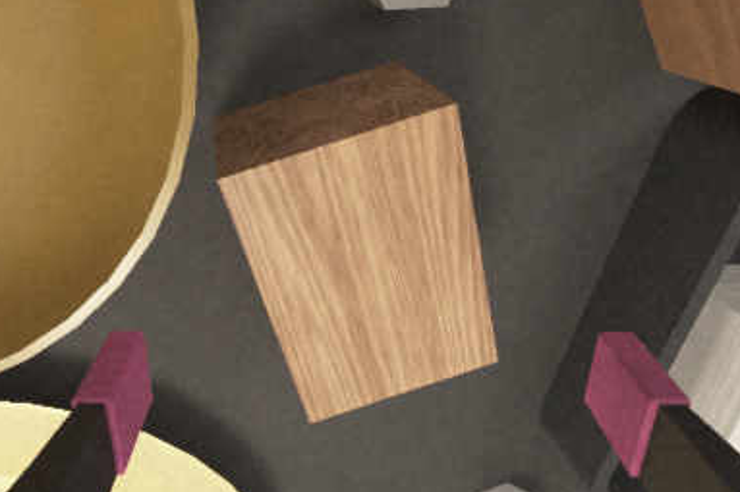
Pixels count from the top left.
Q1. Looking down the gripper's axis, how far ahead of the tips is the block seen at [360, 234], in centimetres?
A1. 6.3

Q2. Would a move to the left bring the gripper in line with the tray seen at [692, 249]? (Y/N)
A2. N

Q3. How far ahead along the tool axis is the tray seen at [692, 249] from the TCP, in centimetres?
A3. 10.4

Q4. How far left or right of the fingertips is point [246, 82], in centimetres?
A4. 3.1 left

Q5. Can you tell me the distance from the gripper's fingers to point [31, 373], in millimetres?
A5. 173

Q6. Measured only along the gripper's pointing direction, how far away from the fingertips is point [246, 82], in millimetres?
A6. 111

